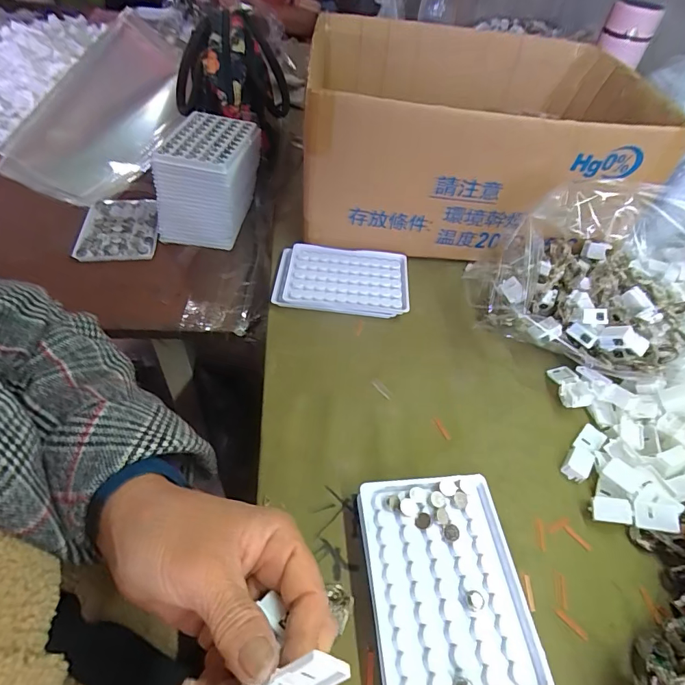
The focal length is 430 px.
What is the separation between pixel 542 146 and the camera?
401 millimetres

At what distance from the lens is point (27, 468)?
0.220 meters

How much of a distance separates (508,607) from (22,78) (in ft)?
3.195

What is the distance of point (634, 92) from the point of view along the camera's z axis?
0.511 metres

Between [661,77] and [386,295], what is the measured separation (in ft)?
1.642

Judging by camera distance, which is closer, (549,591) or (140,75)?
(549,591)

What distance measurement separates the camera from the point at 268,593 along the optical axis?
21.6cm

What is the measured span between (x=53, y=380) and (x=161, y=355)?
292mm

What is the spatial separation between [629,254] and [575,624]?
1.392 ft

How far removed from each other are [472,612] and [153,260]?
0.495 m

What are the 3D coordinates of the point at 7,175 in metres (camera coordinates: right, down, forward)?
(-0.478, -0.238, 0.623)

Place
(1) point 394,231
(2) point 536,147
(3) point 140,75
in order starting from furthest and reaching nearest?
(3) point 140,75, (1) point 394,231, (2) point 536,147

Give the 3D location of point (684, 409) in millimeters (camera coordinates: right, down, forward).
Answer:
(287, 56, 353)

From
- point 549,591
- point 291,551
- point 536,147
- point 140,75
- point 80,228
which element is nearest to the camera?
point 291,551

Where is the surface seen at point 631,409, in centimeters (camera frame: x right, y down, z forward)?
(25.4, 5.9, 37.0)

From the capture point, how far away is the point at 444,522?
11.51 inches

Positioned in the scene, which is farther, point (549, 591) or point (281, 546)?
point (549, 591)

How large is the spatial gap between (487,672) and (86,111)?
90.5 centimetres

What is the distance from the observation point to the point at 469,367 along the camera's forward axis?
0.416 m

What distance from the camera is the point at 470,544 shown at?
0.287 m

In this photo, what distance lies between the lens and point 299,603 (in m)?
0.203

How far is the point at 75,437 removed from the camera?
246 millimetres

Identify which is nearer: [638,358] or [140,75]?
[638,358]
